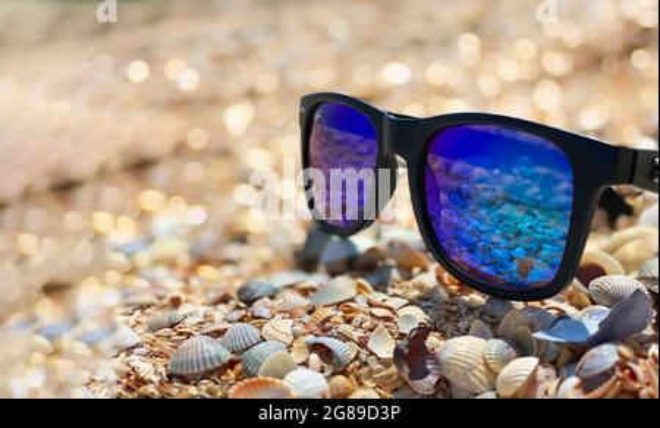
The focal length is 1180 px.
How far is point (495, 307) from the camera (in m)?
0.371
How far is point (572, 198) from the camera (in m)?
0.351
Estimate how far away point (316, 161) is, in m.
0.452
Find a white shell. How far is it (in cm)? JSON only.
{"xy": [198, 356], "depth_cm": 33.6}
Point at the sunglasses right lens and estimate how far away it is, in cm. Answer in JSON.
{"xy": [499, 204], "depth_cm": 37.0}
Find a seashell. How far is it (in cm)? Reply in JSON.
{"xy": [261, 389], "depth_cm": 32.0}
